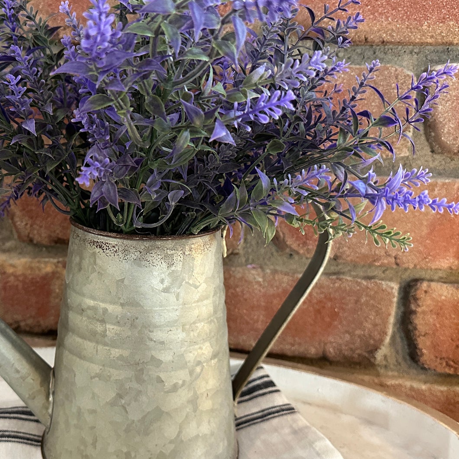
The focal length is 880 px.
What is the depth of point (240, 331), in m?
0.697
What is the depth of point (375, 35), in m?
0.622
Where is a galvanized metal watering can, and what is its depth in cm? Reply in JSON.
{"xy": [121, 358], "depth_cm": 48.6}
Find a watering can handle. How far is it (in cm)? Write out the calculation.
Pixel: (284, 313)
Edge pixels: (232, 396), (330, 239)
Span in the image = sqrt((330 - 232)^2 + (396 - 239)^2) = 185 px
Real span ≈ 11.4 cm
Depth = focal length * real span / span in the image = 880 * 11.4 / 185 = 54.2 cm
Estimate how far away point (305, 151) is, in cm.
47.8
